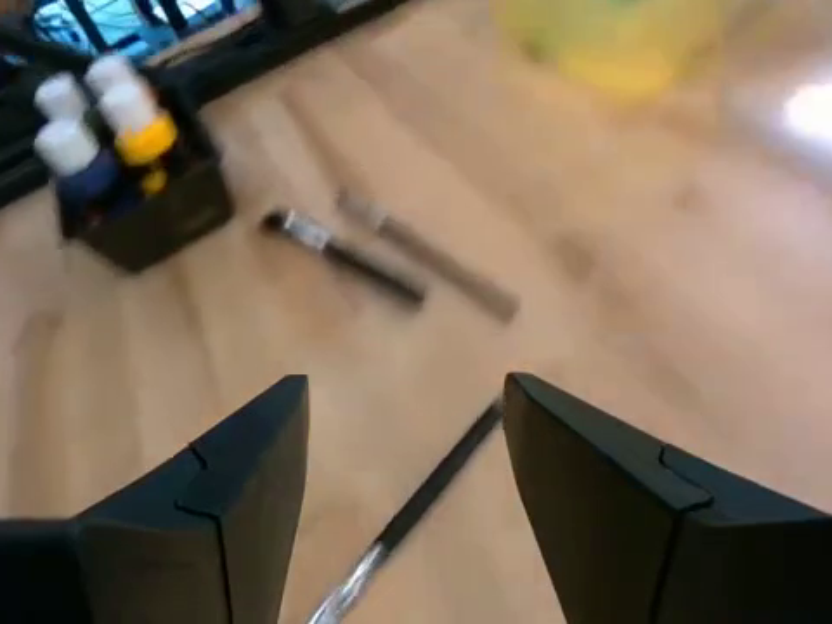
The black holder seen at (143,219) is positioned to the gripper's left.
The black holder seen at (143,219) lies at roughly 35 cm from the camera.
